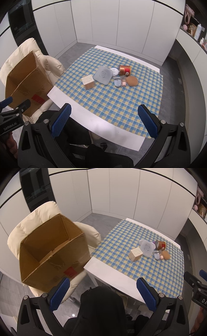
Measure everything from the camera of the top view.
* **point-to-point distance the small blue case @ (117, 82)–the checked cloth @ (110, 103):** 110 mm
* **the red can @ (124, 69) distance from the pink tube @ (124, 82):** 65 mm
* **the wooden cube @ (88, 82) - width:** 51 mm
